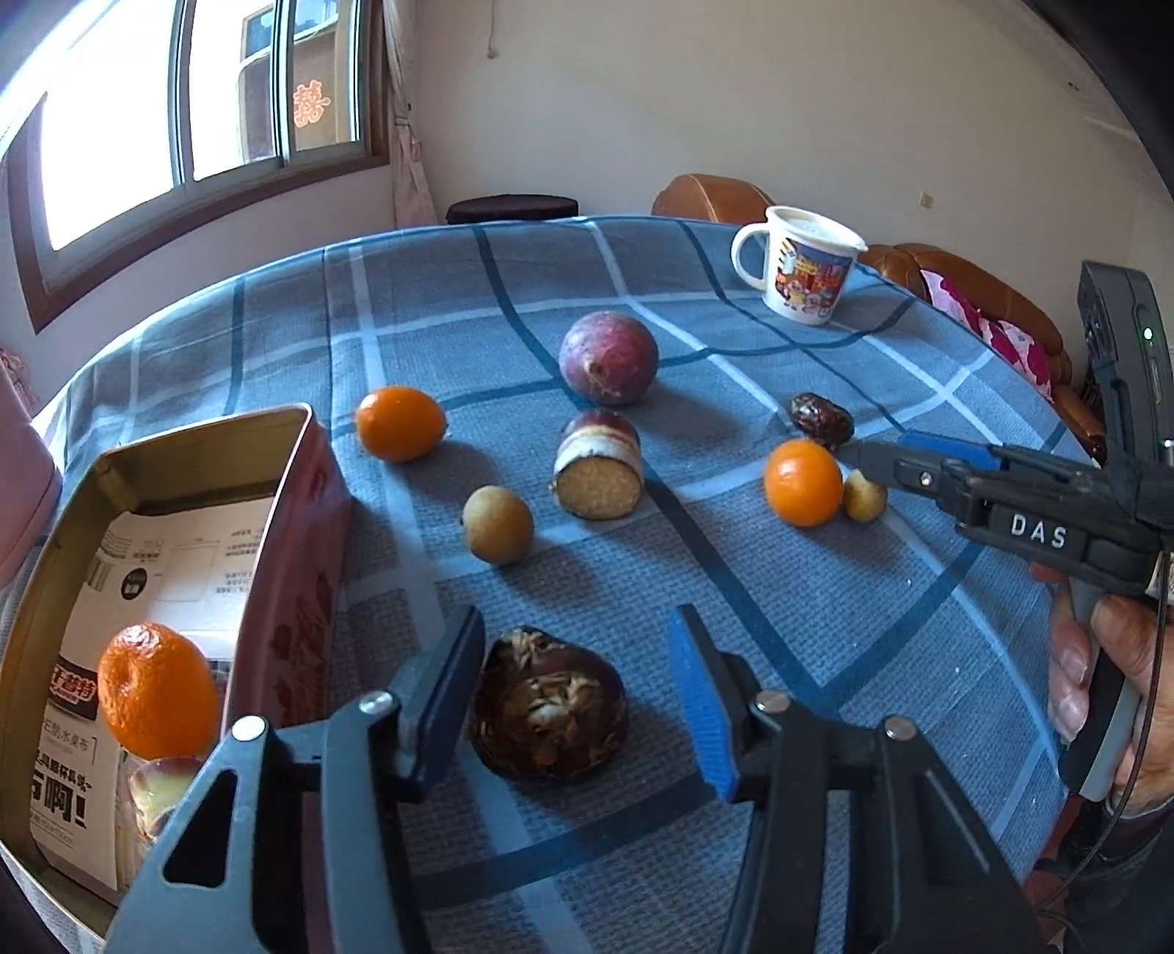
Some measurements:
If the camera may only move in a straight line, which of the dark brown wrinkled fruit @ column 547, row 712 or the cut chunk @ column 599, row 472 is the shorter trip to bump?
Answer: The dark brown wrinkled fruit.
For someone facing the lens head-on, which arm, right or left, would have to reach across their body to touch the open tin box @ column 293, row 469?
Answer: Left.
Scanning the photo from top to bottom, which of the purple round fruit @ column 609, row 357 or the dark brown wrinkled fruit @ column 547, row 712 would you reach first?
Answer: The purple round fruit.
Suppose the dark brown wrinkled fruit @ column 547, row 712 were placed in the purple round fruit @ column 609, row 357's spot. Would it appear smaller in the camera image than it does now?
Answer: Yes.
